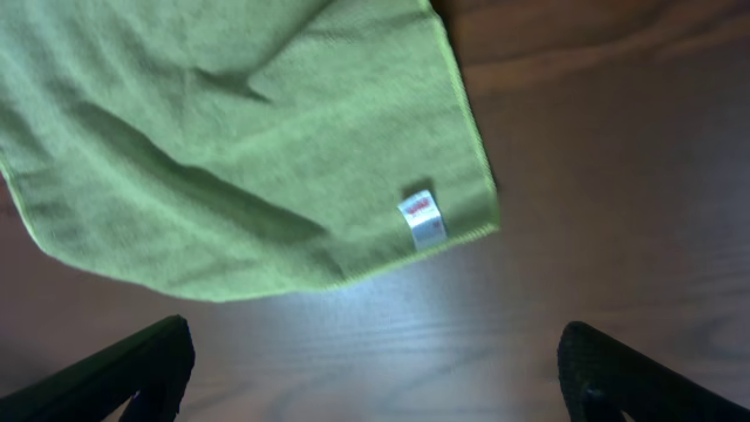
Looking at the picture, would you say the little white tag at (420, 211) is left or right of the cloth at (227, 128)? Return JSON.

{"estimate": "right"}

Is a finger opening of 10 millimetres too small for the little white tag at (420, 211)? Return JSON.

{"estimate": true}

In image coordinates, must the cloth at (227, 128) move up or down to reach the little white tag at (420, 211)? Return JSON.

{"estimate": "down"}

